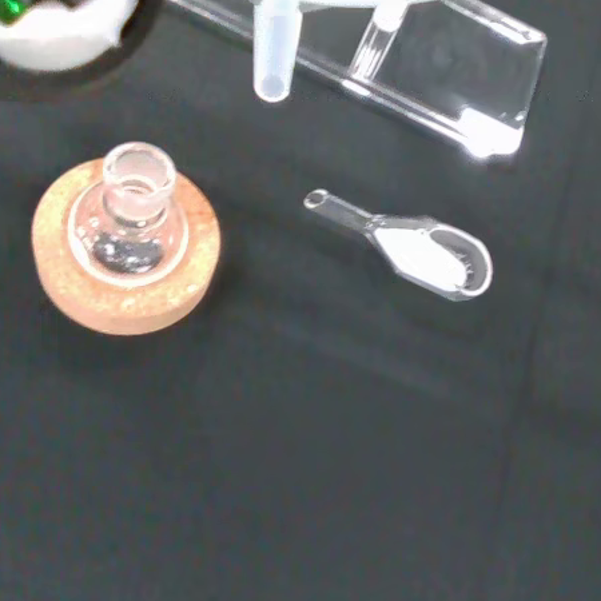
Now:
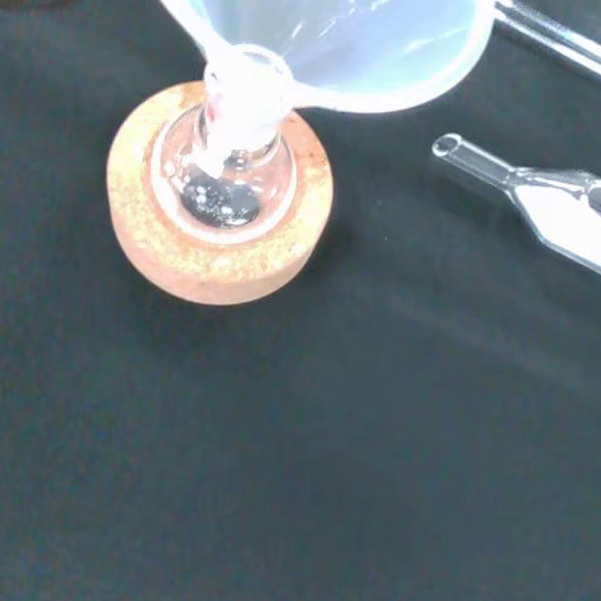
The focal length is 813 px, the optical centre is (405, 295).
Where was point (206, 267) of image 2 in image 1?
[116, 306]
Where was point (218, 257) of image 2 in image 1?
[125, 297]
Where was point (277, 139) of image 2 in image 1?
[167, 207]
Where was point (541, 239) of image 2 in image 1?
[397, 271]
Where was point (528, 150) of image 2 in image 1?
[385, 200]
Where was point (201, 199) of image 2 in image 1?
[109, 252]
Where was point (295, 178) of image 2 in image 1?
[187, 232]
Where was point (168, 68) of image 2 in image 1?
[81, 144]
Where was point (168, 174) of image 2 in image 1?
[80, 235]
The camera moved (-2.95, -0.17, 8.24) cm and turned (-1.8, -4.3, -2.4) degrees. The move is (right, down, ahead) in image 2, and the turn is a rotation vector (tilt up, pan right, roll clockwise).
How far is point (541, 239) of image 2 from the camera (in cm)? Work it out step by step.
Match in image 1: (397, 271)
Lens distortion: small
Corrected for the turn = (397, 271) rotated by (1.8, 4.3, 2.4) degrees = (460, 246)
Disparity in x = 460 − 541 = -81 px
Pixels from centre = 460 − 405 = 55 px
Depth = (focal length × move right − pixels from centre × move ahead) / disparity = (813 × (-2.95) − 55 × 8.24) / (-81) = (-2398.35 − 453.2) / (-81) = -2851.55 / (-81) = 35.2 cm
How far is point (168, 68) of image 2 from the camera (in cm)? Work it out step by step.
Match in image 1: (81, 144)
Lens distortion: small
Corrected for the turn = (81, 144) rotated by (1.8, 4.3, 2.4) degrees = (155, 110)
Disparity in y = 110 − 68 = 42 px
Pixels from centre = 110 − 295 = -185 px
Depth = (focal length × move down − pixels from centre × move ahead) / disparity = (813 × (-0.17) − (-185) × 8.24) / 42 = (-138.21 − (-1524.4)) / 42 = 1386.19 / 42 = 33.0 cm
